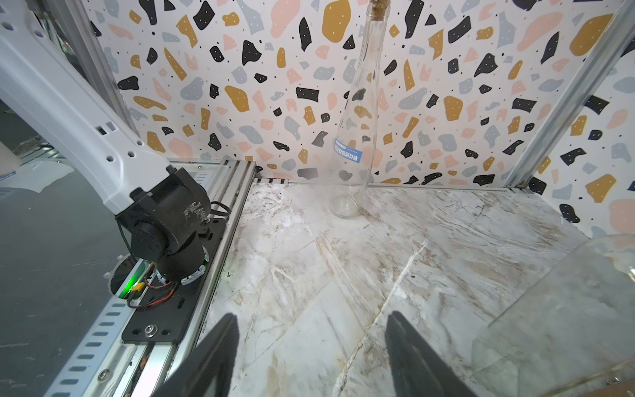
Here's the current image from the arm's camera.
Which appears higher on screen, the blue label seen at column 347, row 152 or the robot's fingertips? the blue label seen at column 347, row 152
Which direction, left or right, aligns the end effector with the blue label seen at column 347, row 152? right
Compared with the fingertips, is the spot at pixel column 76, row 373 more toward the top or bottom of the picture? bottom
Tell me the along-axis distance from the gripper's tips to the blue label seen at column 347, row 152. about 0.296 m
